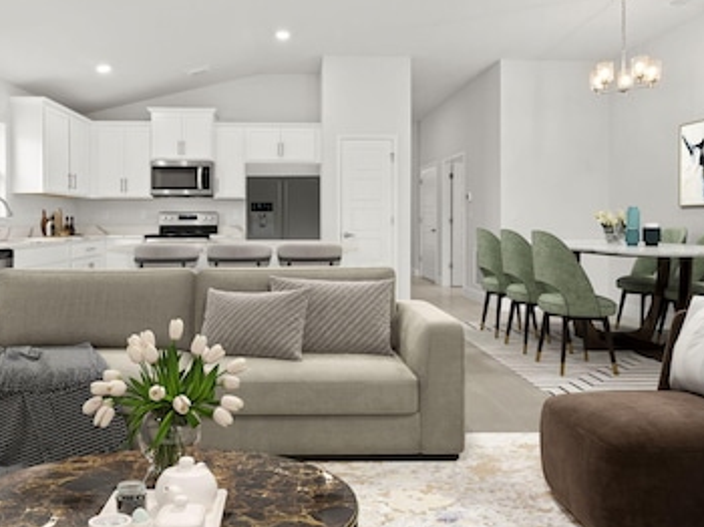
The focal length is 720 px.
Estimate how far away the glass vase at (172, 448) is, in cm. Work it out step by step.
Edge pixels: (151, 418), (151, 488)
Real span ≈ 17.3 cm
Apparent span = 488 − 418 = 70 px
Distance from the camera = focal length × real span / apparent span = 720 × 17.3 / 70 = 177.9 cm
